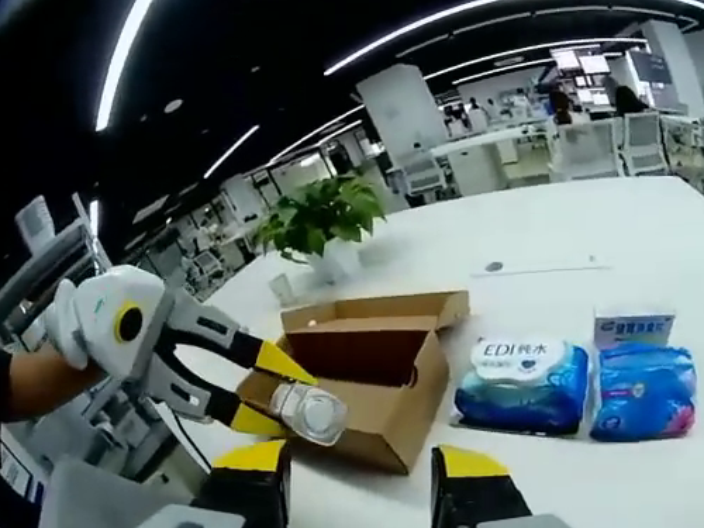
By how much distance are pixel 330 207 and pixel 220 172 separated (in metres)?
6.250

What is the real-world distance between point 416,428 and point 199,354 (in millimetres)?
894

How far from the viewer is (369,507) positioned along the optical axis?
0.803 feet

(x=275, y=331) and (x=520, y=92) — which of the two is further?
(x=520, y=92)

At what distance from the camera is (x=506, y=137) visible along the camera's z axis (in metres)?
2.703

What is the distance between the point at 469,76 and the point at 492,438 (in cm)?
677.4

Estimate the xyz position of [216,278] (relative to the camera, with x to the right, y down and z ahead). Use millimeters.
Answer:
(-2659, 208, 5411)

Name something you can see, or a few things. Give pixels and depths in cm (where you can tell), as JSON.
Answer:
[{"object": "open cardboard shoe box", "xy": [382, 369], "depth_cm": 42.4}, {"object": "white table", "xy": [684, 510]}, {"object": "potted plant", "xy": [318, 214], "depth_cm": 78.3}, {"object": "small blue-and-white carton", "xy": [631, 328]}]

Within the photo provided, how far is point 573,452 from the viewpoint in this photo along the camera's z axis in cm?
19.0

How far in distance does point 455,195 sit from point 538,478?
350.1cm

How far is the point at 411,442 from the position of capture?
27.4 centimetres

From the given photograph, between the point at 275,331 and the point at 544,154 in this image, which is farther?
the point at 544,154

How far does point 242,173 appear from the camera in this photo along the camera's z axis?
19.898 feet

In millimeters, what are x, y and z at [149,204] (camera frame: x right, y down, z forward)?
(-4201, -1400, 5124)

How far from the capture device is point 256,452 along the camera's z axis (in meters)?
0.076

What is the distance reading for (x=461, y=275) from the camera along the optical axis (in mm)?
608

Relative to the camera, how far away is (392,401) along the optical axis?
1.242 ft

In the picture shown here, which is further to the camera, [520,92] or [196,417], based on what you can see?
[520,92]
